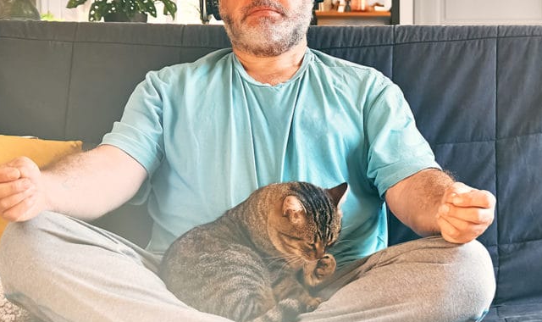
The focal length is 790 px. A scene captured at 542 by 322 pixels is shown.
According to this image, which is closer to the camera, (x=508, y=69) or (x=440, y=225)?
(x=440, y=225)

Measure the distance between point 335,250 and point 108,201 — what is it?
15.4 inches

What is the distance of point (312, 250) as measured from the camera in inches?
48.2

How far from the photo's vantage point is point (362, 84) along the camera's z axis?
4.75ft

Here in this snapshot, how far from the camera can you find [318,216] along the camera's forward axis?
47.7 inches

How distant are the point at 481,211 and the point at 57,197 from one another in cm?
63

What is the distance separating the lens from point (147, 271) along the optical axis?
115 cm

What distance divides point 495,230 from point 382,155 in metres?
0.36

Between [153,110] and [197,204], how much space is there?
0.21 metres

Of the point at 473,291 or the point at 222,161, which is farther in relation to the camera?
the point at 222,161

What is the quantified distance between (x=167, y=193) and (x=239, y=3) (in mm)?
380

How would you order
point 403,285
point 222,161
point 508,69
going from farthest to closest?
point 508,69, point 222,161, point 403,285

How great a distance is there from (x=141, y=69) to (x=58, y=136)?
232 mm

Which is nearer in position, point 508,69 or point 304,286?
point 304,286

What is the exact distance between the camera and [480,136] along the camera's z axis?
1572 mm

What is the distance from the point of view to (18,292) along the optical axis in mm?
1109

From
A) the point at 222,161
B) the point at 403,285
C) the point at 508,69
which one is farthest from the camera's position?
the point at 508,69

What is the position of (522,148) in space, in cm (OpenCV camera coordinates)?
(49, -2, 155)

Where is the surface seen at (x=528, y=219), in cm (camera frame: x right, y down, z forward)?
(50, 11, 154)

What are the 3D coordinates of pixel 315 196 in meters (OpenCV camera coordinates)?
(0.07, 0.05, 1.22)

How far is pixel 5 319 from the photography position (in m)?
1.21

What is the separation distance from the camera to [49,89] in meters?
1.70

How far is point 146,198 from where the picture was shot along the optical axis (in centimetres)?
146
